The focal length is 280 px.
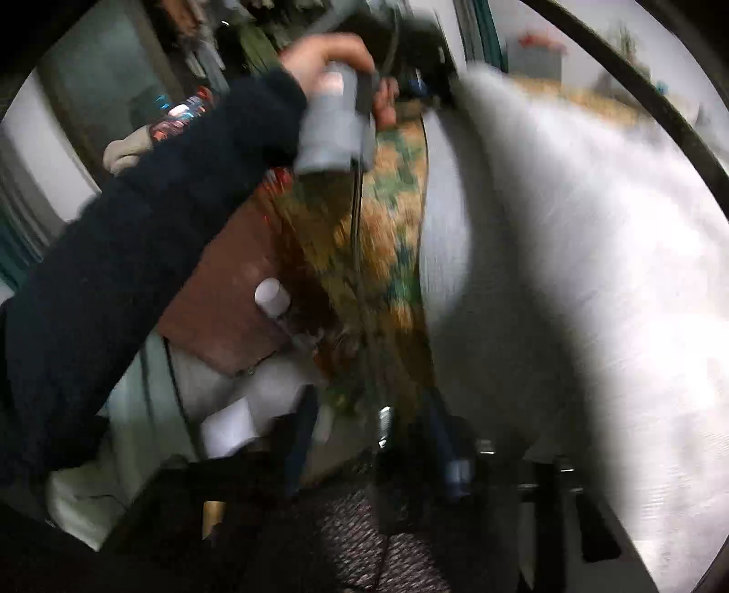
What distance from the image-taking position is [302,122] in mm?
89

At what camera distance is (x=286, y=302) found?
1.565ft

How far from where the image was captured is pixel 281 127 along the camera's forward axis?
8.1 centimetres
